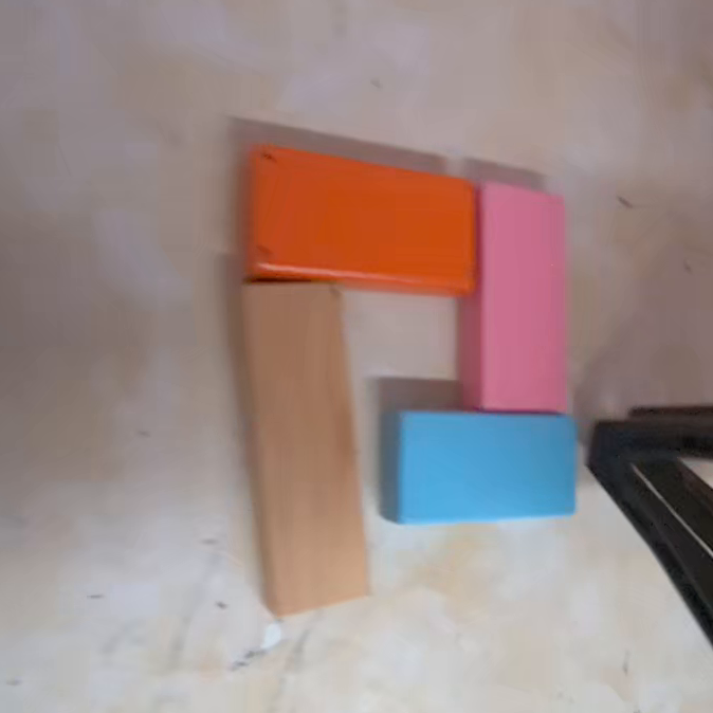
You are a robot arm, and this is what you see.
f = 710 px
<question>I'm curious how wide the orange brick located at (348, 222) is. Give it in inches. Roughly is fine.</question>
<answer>1</answer>
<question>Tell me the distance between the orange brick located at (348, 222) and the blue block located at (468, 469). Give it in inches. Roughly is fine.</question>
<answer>3</answer>
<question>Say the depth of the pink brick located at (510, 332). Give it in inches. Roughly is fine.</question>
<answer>8</answer>
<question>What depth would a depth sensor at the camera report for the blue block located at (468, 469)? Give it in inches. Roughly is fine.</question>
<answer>8</answer>
